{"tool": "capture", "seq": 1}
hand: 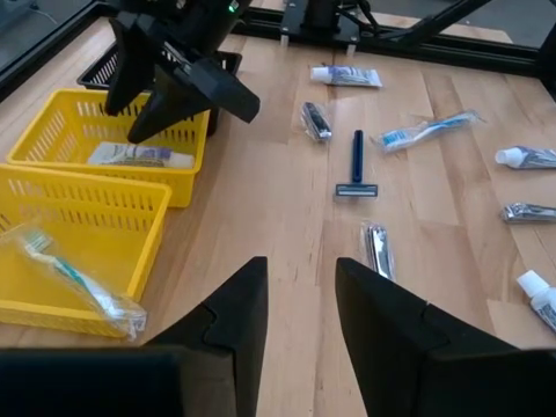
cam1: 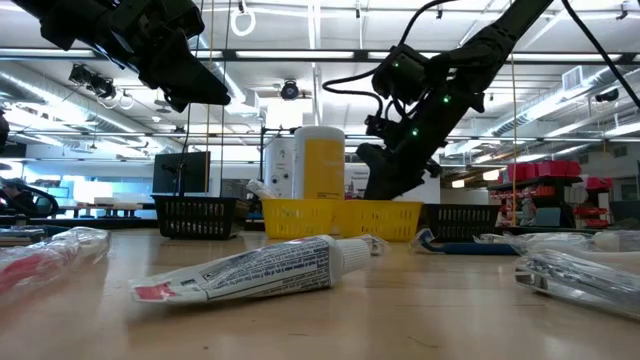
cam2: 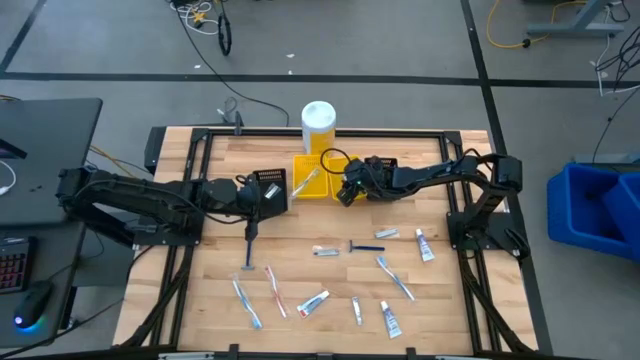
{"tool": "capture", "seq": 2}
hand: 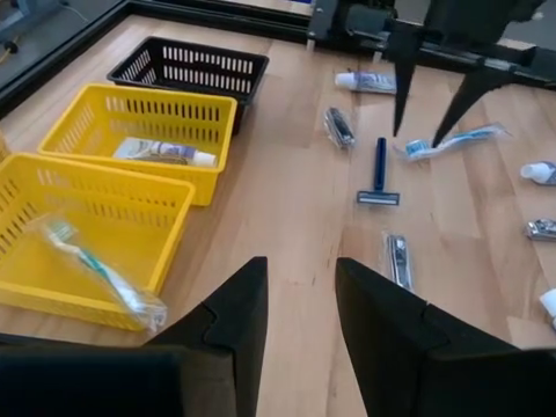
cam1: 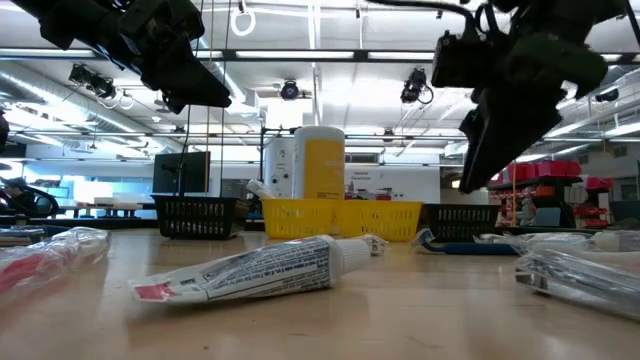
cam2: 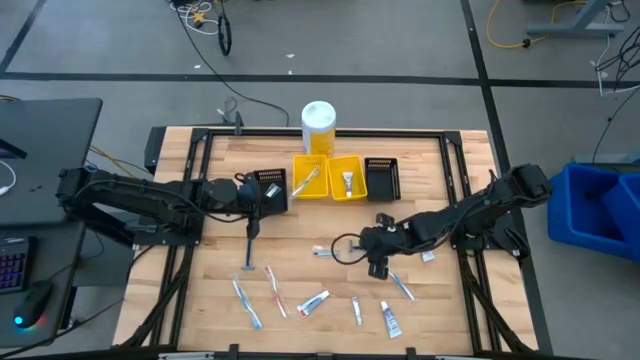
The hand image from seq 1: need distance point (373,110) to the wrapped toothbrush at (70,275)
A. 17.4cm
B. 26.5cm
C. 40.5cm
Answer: C. 40.5cm
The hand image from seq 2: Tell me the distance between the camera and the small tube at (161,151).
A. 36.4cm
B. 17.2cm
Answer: A. 36.4cm
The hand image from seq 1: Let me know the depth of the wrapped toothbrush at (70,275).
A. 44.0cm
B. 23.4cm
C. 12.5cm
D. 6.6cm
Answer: B. 23.4cm
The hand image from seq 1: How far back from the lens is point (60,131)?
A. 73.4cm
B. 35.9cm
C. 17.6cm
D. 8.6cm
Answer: B. 35.9cm
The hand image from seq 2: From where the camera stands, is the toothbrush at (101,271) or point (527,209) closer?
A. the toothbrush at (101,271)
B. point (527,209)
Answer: A. the toothbrush at (101,271)
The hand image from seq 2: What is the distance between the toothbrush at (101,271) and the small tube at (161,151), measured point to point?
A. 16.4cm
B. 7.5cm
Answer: A. 16.4cm
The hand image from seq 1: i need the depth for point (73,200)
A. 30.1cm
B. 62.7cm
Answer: A. 30.1cm
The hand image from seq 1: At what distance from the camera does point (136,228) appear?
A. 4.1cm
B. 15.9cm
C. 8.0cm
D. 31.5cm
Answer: D. 31.5cm
